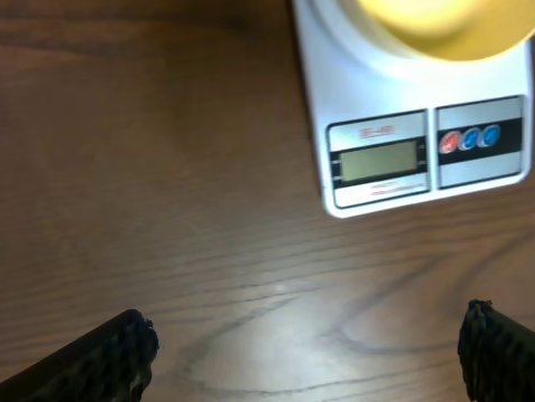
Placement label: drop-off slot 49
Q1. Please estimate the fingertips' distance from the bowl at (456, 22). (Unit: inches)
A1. 7.8

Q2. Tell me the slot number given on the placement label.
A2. Slot 49

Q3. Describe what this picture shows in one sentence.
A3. A white digital scale with a yellow bowl-like container on it sits on a dark wooden table, with two black gripper fingers at the bottom corners of the view.

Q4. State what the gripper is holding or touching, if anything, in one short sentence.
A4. The gripper is not holding or touching anything.

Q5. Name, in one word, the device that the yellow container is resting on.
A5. Scale

